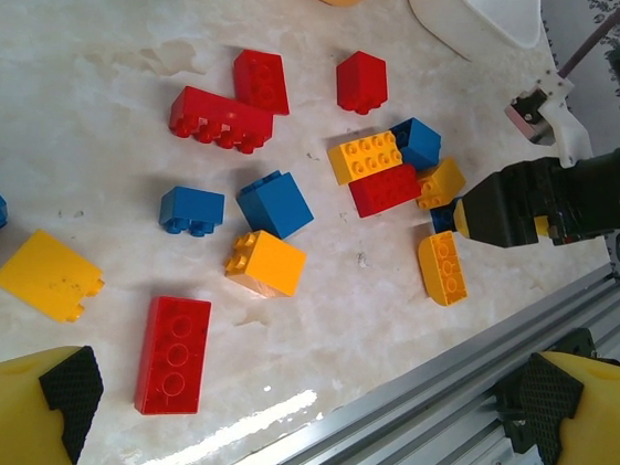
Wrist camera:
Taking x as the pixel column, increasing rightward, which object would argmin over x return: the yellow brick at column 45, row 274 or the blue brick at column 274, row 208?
the yellow brick
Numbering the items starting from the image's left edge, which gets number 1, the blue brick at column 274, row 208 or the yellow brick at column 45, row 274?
the yellow brick
